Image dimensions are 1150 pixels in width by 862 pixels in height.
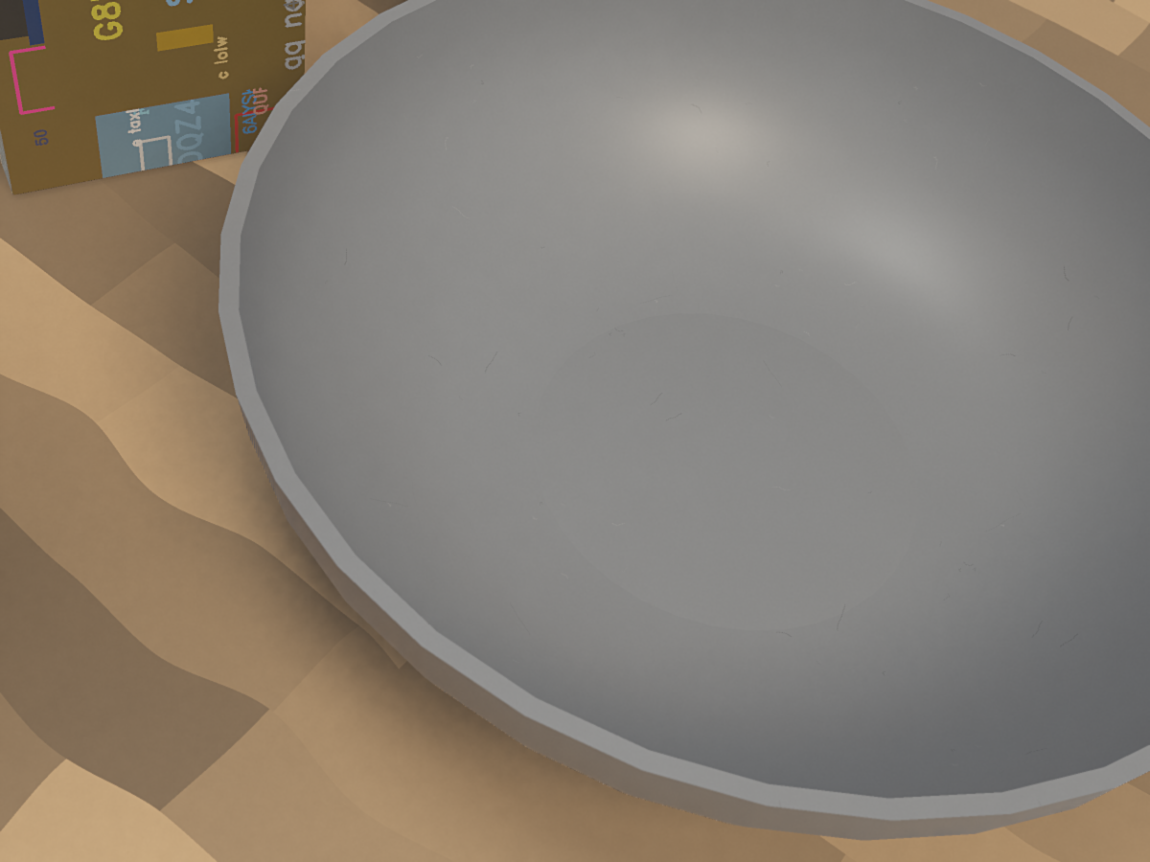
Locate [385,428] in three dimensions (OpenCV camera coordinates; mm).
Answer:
(-34, 0, 262)

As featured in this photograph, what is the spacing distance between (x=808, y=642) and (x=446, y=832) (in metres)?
0.07

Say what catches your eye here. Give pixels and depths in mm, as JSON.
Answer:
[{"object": "bowl", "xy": [722, 395], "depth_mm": 292}]

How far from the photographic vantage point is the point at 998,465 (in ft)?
0.95

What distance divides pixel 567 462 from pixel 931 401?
0.257 ft

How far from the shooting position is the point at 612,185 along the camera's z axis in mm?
310

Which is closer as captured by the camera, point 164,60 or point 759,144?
point 164,60

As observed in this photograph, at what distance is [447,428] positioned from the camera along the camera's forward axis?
0.895 ft

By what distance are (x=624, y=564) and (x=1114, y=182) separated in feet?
0.42

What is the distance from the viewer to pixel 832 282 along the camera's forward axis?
1.028 feet

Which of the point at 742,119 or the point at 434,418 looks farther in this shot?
the point at 742,119

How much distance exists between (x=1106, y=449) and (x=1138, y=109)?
0.14 metres

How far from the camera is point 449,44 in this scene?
28.5 centimetres

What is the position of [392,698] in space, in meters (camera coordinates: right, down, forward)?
(-0.031, 0.045, 0.244)

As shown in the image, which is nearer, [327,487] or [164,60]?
[327,487]

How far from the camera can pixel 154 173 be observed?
1.020 ft

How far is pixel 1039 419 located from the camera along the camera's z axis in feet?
0.95

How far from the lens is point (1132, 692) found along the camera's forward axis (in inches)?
9.23
